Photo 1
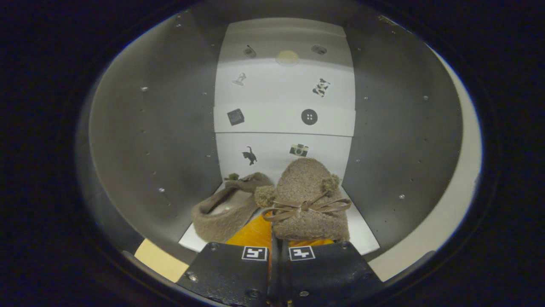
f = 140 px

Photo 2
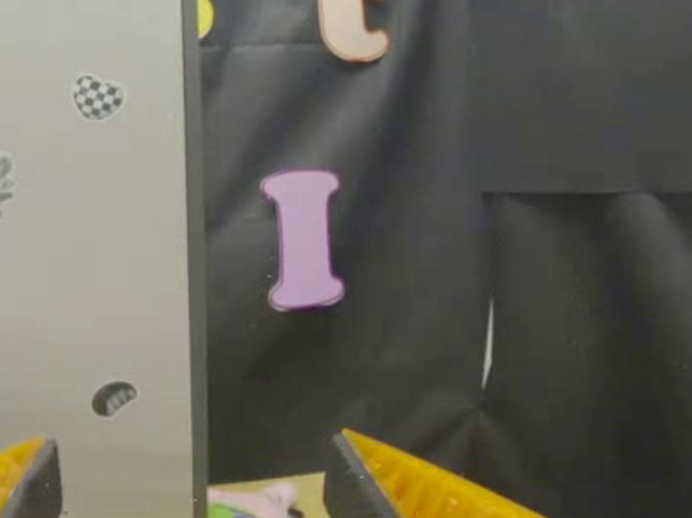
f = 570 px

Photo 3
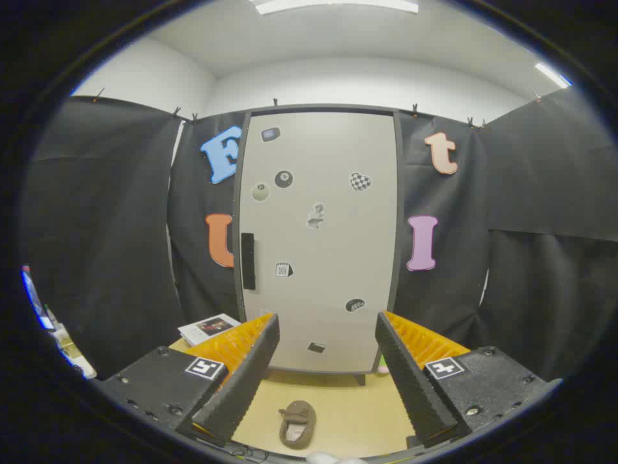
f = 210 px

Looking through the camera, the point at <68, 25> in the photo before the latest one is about 0.44 m away.
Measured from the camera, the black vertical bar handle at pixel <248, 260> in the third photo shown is 0.47 m away.
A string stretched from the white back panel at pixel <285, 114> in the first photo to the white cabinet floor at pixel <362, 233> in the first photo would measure 0.34 m.
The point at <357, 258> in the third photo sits 0.44 m from the camera.
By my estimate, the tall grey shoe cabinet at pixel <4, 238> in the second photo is 0.43 m from the camera.
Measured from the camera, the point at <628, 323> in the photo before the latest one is 0.98 m away.
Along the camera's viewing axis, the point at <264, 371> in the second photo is 1.15 m out.
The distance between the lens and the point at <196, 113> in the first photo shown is 0.24 m.
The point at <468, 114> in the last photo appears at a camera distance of 0.88 m.
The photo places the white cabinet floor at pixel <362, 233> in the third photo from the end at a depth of 0.19 m.
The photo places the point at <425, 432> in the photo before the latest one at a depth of 1.32 m.
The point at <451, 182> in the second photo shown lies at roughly 1.27 m from the camera.
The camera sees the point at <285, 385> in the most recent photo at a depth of 0.54 m.
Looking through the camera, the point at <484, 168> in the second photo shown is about 1.29 m away.
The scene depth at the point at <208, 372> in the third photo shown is 0.06 m.
